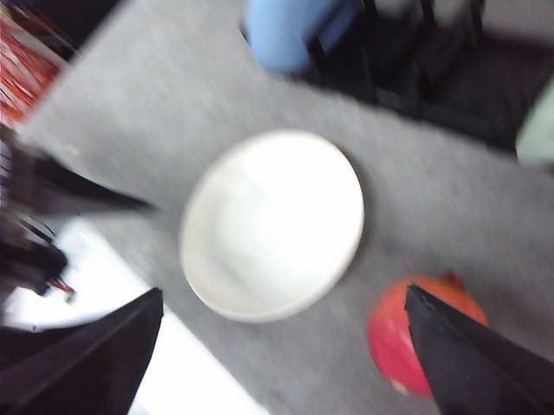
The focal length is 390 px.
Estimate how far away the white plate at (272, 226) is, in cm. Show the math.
True size ≈ 20.2 cm
Edge pixels: (200, 298), (343, 155)
Size in the image = √((343 − 200)² + (298 − 155)²) = 202 px
Depth = focal length × true size ÷ size in the image = 390 × 20.2 ÷ 202 = 39.0 cm
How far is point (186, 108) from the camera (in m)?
0.567
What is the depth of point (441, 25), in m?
0.433
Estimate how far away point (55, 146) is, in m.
0.673
